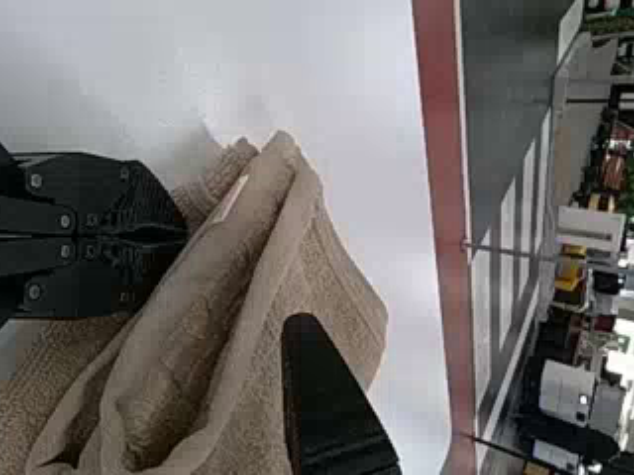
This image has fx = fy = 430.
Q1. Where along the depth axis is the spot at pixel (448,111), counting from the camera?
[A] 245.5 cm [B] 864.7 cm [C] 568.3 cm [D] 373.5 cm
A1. [A]

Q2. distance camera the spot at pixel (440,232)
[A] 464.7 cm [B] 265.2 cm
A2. [B]

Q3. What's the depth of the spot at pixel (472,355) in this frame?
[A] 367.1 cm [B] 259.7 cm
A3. [A]

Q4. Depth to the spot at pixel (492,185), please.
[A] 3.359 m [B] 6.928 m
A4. [A]

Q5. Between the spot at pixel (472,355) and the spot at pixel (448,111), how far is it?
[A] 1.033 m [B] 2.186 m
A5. [B]

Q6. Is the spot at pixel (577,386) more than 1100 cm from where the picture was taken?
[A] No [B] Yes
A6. [A]

